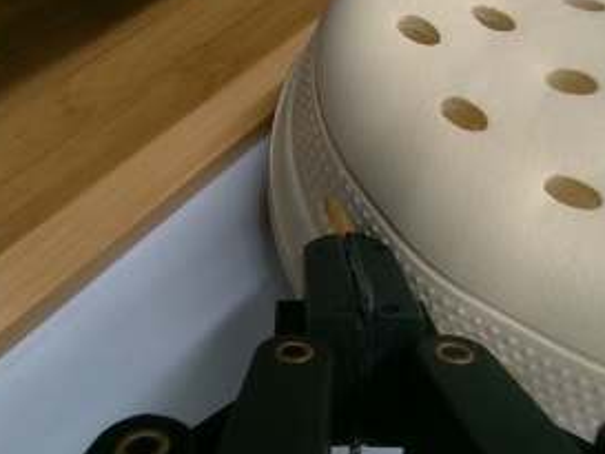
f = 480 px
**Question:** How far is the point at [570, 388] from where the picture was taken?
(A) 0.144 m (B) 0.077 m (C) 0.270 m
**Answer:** (B) 0.077 m

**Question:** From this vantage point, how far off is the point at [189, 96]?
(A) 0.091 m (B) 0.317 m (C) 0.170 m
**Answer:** (C) 0.170 m

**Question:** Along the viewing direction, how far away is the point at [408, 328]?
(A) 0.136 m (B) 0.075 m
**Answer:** (B) 0.075 m

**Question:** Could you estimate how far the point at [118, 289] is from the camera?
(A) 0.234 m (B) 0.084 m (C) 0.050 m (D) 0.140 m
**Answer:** (D) 0.140 m

